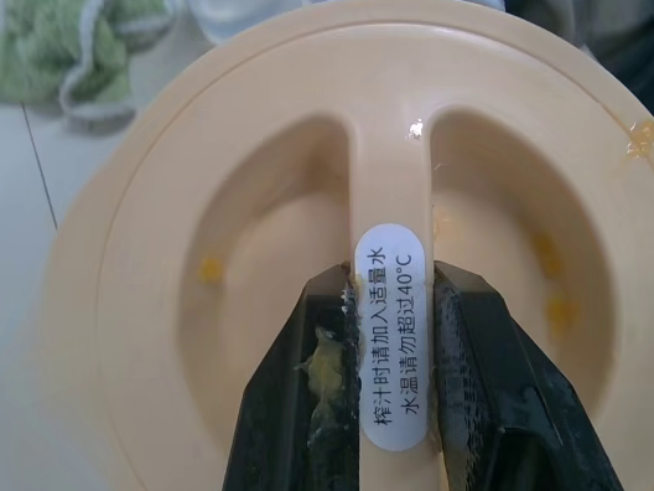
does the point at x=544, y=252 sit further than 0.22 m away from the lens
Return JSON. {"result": false}
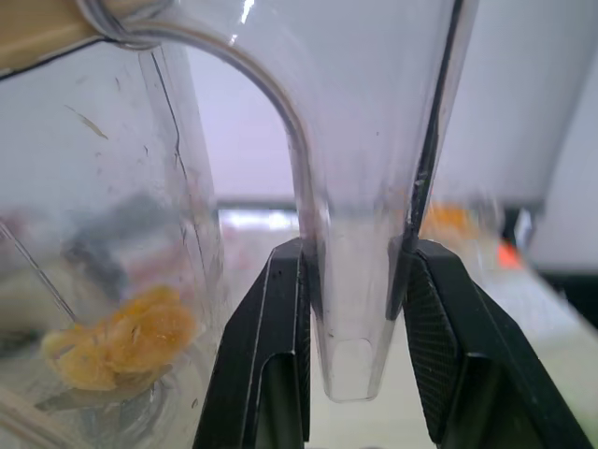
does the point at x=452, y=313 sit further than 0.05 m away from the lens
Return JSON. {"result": true}
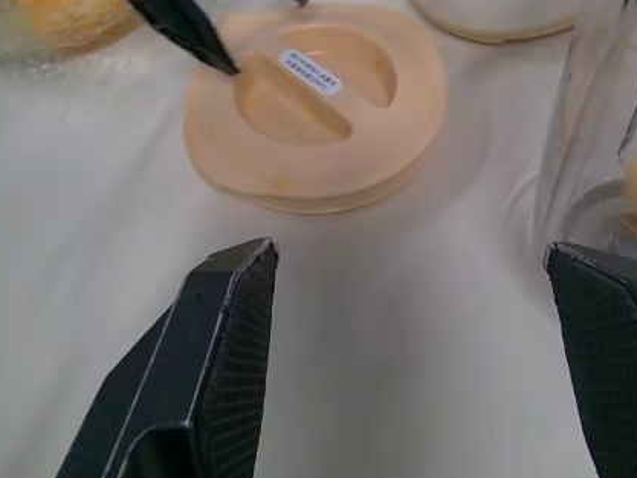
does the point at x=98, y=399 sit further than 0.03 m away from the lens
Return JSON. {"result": true}
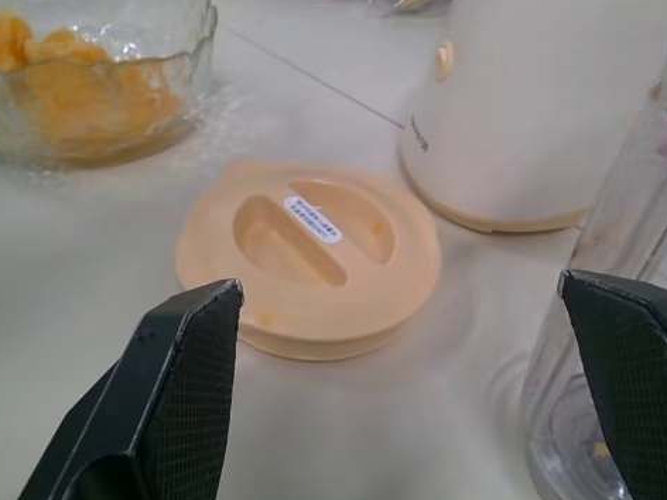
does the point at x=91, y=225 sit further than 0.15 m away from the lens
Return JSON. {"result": true}
